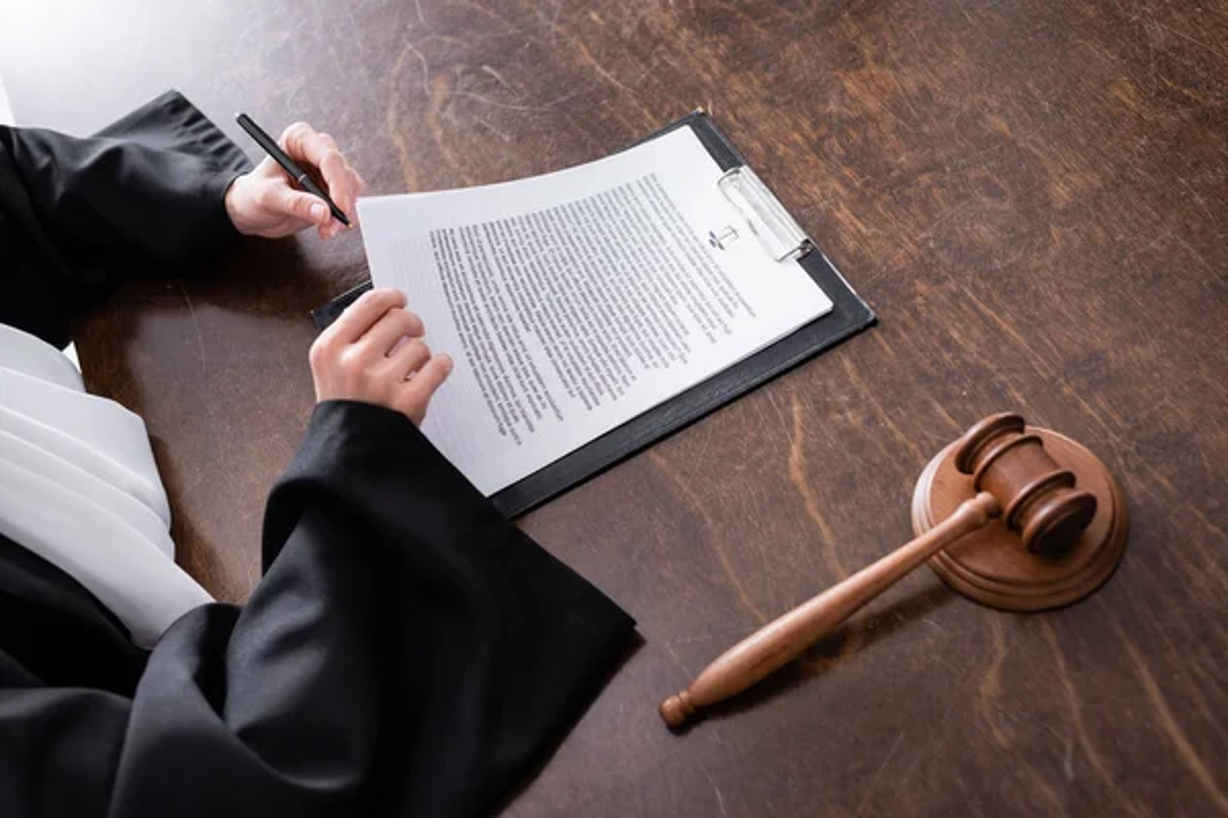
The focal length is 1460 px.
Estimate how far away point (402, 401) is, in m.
0.991
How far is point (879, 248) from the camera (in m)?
1.055
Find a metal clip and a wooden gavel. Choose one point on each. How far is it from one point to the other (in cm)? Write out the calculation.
Metal clip: at (764, 215), depth ≈ 107.8 cm
Wooden gavel: at (997, 493), depth ≈ 89.0 cm
Gap across the image ≈ 23.1 cm
Depth gap = 107.8 - 89.0 = 18.8 cm
Total distance = √(gap across the image² + depth gap²) = √(23.1² + 18.8²) = 29.8 cm
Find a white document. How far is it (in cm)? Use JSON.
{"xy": [580, 299], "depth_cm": 106.5}
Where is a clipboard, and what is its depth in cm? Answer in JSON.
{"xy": [721, 381], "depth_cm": 101.6}
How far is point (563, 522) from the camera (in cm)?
98.6
